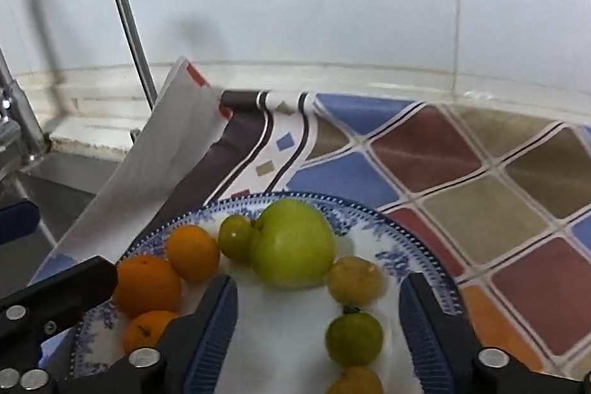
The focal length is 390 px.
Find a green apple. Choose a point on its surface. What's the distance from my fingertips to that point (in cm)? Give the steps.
Where the fingertips would meet: at (321, 284), depth: about 12.9 cm
Green apple: at (292, 236), depth: about 20.3 cm
Forward = object depth - fingertip depth = 20.3 - 12.9 = 7.4 cm
Right of the fingertips: about -1.4 cm
Down from the fingertips: about -0.5 cm
Total distance = sqrt(forward^2 + right^2 + down^2) = sqrt(7.4^2 + (-1.4)^2 + (-0.5)^2) = 7.5 cm
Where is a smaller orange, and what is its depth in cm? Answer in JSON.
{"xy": [190, 248], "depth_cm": 21.7}
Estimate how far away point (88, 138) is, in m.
0.413
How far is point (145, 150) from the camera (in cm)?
27.4
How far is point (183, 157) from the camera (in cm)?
31.3
